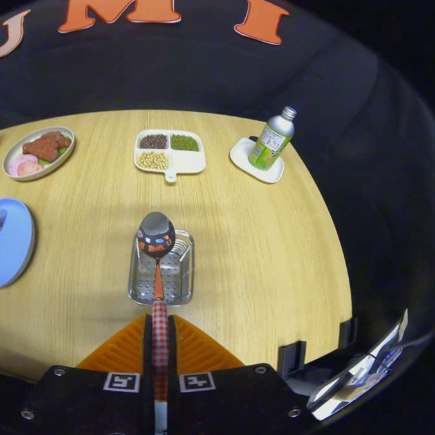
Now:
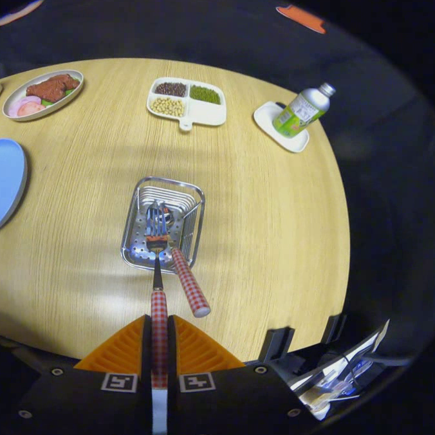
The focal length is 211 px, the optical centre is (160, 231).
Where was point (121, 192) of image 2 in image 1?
[122, 244]
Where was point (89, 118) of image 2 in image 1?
[84, 177]
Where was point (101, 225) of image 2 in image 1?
[108, 274]
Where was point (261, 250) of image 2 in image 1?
[257, 279]
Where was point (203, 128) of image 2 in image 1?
[187, 177]
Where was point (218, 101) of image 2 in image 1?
[196, 147]
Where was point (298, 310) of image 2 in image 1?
[305, 324]
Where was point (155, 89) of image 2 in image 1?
[139, 144]
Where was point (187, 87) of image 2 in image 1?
[167, 137]
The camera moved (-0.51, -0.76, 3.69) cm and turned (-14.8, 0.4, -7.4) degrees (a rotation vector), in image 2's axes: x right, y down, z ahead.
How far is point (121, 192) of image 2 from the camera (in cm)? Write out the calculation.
Same point in image 1: (122, 244)
Lens distortion: too large to triangulate
Estimated depth ≈ 30.9 cm
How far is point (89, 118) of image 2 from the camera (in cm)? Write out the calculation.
Same point in image 1: (84, 177)
Lens distortion: too large to triangulate
Estimated depth ≈ 33.1 cm
